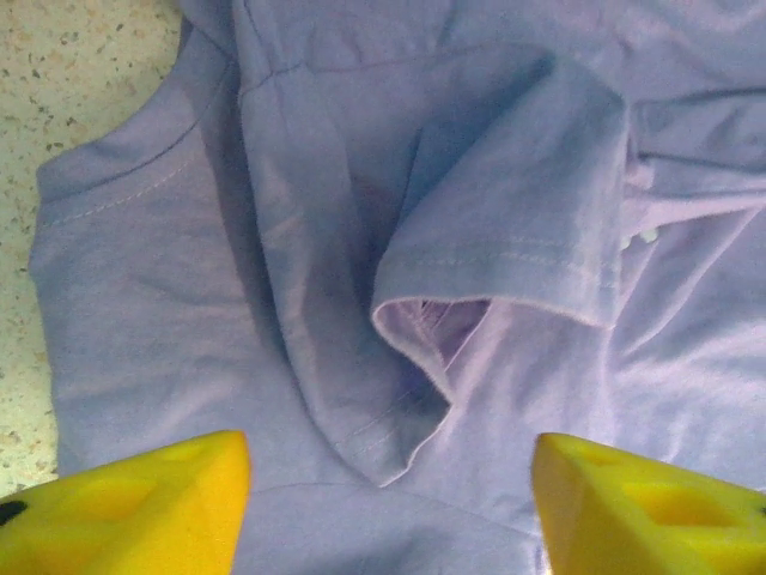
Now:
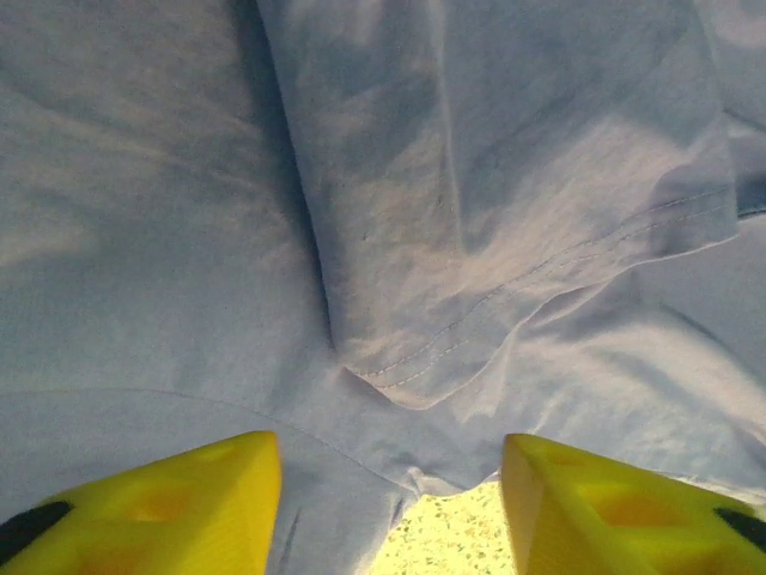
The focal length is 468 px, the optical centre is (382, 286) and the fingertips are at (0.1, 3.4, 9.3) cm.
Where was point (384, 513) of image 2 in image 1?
[524, 564]
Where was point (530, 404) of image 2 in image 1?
[654, 431]
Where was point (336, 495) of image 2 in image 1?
[473, 551]
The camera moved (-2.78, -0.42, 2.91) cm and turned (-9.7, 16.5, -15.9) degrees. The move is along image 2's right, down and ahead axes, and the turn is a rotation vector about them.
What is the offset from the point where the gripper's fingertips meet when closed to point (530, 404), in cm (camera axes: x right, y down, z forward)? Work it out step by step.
In image 1: (654, 431)
Lens distortion: small
Without the rotation = (654, 431) rotated by (9.7, -16.5, 15.9) degrees = (458, 380)
Shift in x = 458 - 530 = -72 px
Pixels from centre = 458 - 382 = 76 px
Depth = (focal length × move right - pixels from centre × move ahead) / shift = (468 × (-2.78) - 76 × 2.91) / (-72) = (-1301.04 - 221.16) / (-72) = -1522.2 / (-72) = 21.1 cm
Right of the camera = (x - centre x) × depth / focal length = (530 - 382) × 21.1 / 468 = 6.7 cm
Down from the camera = (y - centre y) × depth / focal length = (404 - 286) × 21.1 / 468 = 5.3 cm
Offset = (right, down, depth) - fingertips = (6.7, 5.3, 21.1) - (0.1, 3.4, 9.3) = (6.6, 1.9, 11.8) cm
Would the fingertips close on that exact spot? no
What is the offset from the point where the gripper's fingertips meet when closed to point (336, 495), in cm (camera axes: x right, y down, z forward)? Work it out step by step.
In image 1: (473, 551)
Lens distortion: small
Without the rotation = (473, 551) rotated by (9.7, -16.5, 15.9) degrees = (276, 452)
Shift in x = 276 - 336 = -60 px
Pixels from centre = 276 - 382 = -106 px
Depth = (focal length × move right - pixels from centre × move ahead) / shift = (468 × (-2.78) - (-106) × 2.91) / (-60) = (-1301.04 - (-308.46)) / (-60) = -992.58 / (-60) = 16.5 cm
Right of the camera = (x - centre x) × depth / focal length = (336 - 382) × 16.5 / 468 = -1.6 cm
Down from the camera = (y - centre y) × depth / focal length = (495 - 286) × 16.5 / 468 = 7.4 cm
Offset = (right, down, depth) - fingertips = (-1.6, 7.4, 16.5) - (0.1, 3.4, 9.3) = (-1.7, 4.0, 7.2) cm
Would the fingertips close on that exact spot? no
